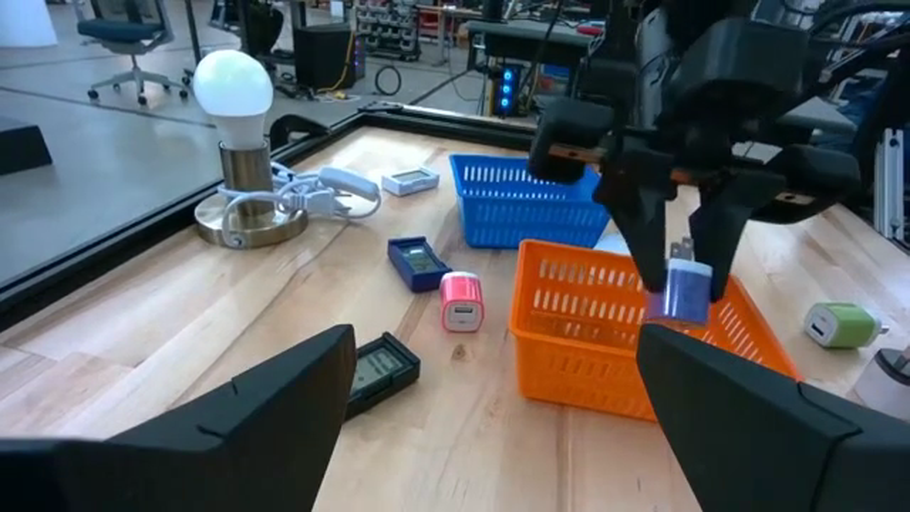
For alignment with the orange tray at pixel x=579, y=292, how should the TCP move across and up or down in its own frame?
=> right: 2.9 inches, down: 3.0 inches
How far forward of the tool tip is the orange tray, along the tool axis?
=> approximately 8.0 inches
